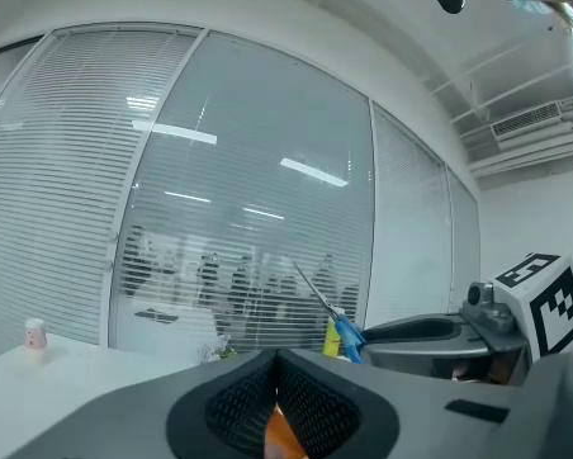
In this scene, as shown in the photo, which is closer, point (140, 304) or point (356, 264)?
point (140, 304)

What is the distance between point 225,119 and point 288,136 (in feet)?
0.94

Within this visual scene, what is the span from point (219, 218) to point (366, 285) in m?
0.76

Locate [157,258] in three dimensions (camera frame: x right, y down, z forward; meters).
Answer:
(-0.423, 0.084, 0.545)

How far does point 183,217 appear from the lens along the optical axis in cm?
60.5

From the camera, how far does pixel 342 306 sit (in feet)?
2.71

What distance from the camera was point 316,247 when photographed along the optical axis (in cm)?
81.0

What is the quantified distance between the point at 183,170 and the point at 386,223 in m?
1.03

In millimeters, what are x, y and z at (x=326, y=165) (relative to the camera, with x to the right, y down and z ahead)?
(192, -310, 915)

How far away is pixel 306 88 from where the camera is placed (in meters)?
0.97

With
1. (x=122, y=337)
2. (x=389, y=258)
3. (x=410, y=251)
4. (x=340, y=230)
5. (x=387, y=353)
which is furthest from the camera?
(x=410, y=251)

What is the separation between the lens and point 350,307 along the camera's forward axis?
2.771 ft

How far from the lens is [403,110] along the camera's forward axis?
1456mm

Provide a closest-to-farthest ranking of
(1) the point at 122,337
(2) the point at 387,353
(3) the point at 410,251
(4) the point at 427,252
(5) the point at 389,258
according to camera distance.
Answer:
(2) the point at 387,353 < (1) the point at 122,337 < (5) the point at 389,258 < (3) the point at 410,251 < (4) the point at 427,252

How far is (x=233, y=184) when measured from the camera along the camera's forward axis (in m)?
0.70

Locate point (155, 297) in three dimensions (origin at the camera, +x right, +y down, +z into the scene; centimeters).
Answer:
(-43.0, 21.2, 51.5)

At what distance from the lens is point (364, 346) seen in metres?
0.13

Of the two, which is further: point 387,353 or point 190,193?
point 190,193

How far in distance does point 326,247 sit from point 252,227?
33.7cm

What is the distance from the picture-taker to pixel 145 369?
1.188ft

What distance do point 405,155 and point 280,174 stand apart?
3.532ft

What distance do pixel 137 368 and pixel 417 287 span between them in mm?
1508

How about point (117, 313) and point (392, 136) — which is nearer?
point (117, 313)
